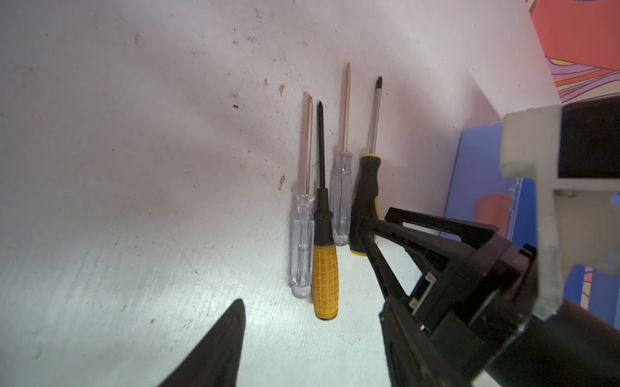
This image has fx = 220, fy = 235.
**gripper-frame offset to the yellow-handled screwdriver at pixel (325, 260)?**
Right: 12 mm / down: 33 mm / forward: 66 mm.

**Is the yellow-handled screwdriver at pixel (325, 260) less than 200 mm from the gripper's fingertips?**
Yes.

